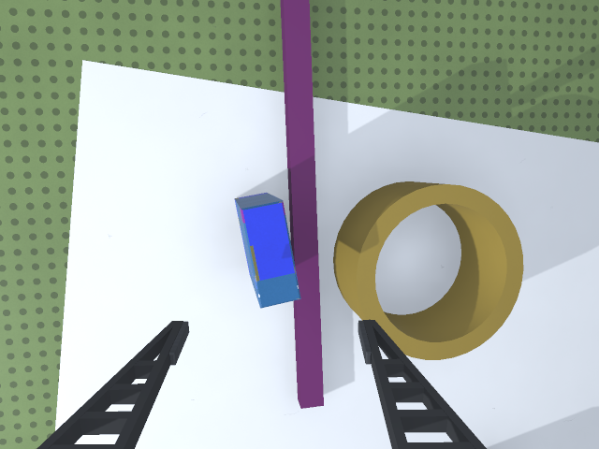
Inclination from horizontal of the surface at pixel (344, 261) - 90°
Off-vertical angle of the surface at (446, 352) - 90°
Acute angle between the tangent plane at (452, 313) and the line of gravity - 0°
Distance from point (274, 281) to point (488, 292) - 13 cm
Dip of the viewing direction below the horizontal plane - 77°
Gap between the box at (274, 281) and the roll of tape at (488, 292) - 3 cm
